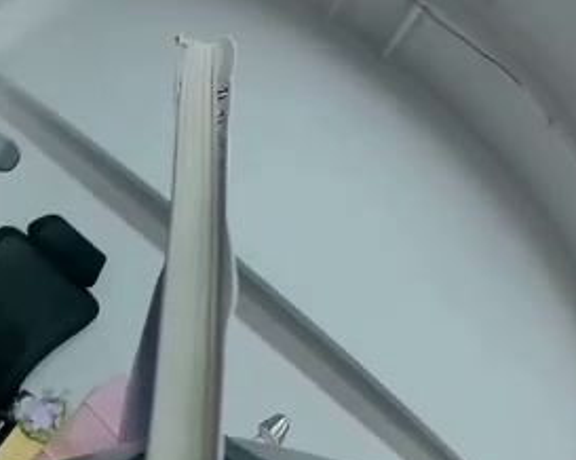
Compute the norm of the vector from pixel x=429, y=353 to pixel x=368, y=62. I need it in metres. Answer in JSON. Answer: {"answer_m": 1.6}
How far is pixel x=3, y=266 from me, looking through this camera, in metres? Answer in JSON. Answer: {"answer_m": 0.9}
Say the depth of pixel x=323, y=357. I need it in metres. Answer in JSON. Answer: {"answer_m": 1.4}
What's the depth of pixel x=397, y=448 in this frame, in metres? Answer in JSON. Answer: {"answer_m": 1.4}
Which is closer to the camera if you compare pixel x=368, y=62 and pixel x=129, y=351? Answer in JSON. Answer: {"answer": "pixel x=129, y=351"}
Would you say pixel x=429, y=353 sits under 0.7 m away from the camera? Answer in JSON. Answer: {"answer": false}
